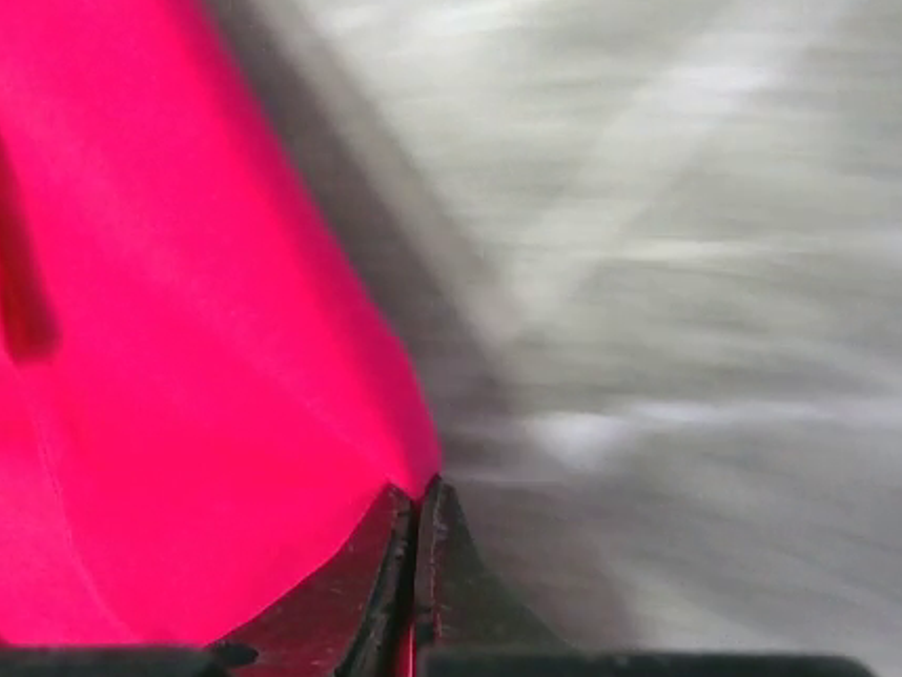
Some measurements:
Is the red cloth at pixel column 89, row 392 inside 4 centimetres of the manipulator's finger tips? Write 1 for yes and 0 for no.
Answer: 0
